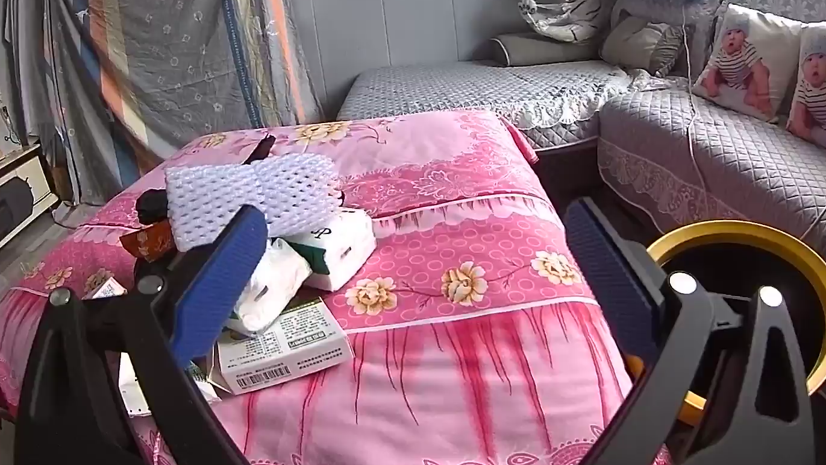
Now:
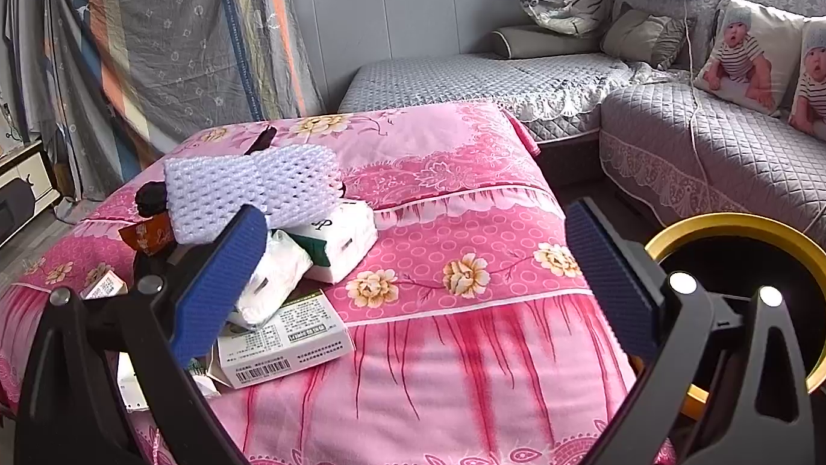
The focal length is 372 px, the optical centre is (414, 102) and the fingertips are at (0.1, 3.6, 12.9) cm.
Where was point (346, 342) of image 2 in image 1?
[345, 349]
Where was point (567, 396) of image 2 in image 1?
[565, 402]
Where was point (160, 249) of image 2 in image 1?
[161, 256]
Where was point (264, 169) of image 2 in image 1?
[264, 178]
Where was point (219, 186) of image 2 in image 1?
[219, 195]
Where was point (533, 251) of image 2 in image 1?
[530, 260]
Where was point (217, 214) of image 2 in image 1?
[218, 222]
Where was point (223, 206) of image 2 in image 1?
[223, 215]
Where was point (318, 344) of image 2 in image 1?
[318, 350]
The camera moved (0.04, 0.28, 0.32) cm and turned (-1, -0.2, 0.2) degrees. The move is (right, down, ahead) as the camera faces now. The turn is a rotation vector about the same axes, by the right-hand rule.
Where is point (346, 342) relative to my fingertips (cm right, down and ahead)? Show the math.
Same point in image 1: (345, 349)
Lens distortion: too large to triangulate
Depth ≈ 21.3 cm
Right of the camera ≈ -4.7 cm
Down from the camera ≈ 16.5 cm
From the fingertips = (right, down, depth) - fingertips = (-4.7, 16.5, 21.3) - (0.1, 3.6, 12.9) = (-4.8, 12.9, 8.4) cm
Would the fingertips close on that exact spot? no
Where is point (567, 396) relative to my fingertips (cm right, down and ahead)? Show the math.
Same point in image 1: (565, 402)
Lens distortion: too large to triangulate
Depth ≈ 16.2 cm
Right of the camera ≈ 9.5 cm
Down from the camera ≈ 18.3 cm
From the fingertips = (right, down, depth) - fingertips = (9.5, 18.3, 16.2) - (0.1, 3.6, 12.9) = (9.4, 14.7, 3.3) cm
Would the fingertips close on that exact spot? no
